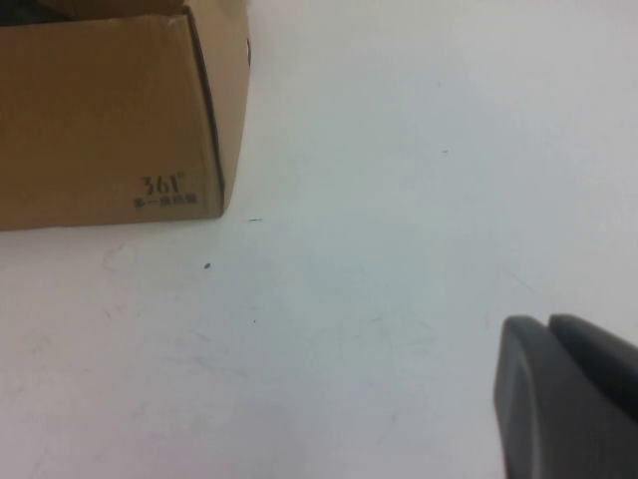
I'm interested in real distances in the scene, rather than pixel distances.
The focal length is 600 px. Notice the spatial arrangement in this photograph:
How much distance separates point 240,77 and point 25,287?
0.682ft

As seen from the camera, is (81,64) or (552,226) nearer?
(81,64)

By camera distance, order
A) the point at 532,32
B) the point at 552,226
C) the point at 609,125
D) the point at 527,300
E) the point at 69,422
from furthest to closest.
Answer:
the point at 532,32 → the point at 609,125 → the point at 552,226 → the point at 527,300 → the point at 69,422

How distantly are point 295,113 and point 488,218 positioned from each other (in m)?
0.185

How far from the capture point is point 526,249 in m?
0.334

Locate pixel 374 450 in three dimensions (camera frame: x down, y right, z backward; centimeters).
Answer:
(8.3, 2.6, -24.5)

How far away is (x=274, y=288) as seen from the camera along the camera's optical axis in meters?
0.321

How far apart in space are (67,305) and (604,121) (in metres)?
0.381

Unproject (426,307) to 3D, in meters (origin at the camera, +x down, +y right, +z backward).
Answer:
(0.031, 0.059, -0.304)

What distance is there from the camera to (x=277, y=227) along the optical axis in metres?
0.361

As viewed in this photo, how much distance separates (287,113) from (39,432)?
0.976 feet

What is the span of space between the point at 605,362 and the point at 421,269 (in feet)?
0.750

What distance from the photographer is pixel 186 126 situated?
32.1cm

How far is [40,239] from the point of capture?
14.27 inches

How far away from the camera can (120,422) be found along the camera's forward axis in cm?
26.2

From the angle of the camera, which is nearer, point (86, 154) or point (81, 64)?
point (81, 64)

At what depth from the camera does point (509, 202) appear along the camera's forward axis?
0.369 metres

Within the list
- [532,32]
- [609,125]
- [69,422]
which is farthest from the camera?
[532,32]

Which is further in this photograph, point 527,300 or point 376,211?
point 376,211

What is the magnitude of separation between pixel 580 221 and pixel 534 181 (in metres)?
0.045

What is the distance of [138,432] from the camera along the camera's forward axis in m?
0.258

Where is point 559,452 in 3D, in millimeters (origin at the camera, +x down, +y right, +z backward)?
(26, 32, -77)

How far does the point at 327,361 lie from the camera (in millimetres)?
281
